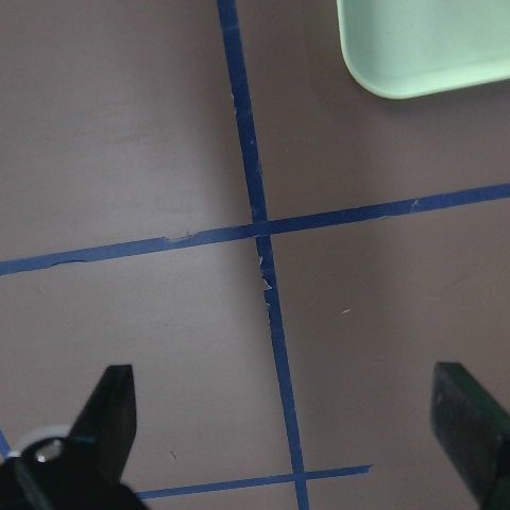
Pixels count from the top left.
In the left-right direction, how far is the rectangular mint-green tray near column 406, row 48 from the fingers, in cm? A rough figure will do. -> 7 cm to the right
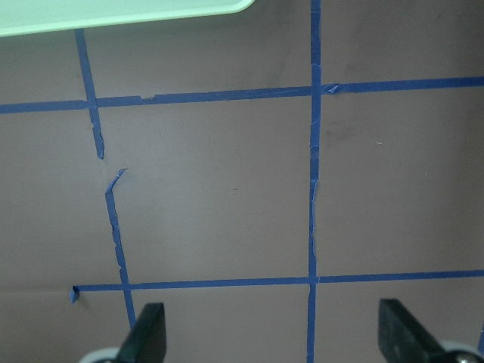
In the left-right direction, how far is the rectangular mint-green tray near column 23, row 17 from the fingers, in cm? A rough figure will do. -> 24 cm to the left
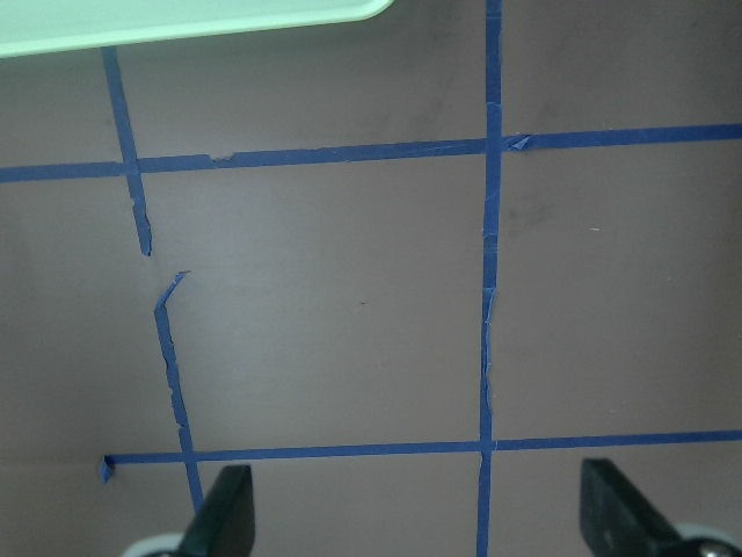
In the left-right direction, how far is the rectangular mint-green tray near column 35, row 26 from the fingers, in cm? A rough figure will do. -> 22 cm to the left
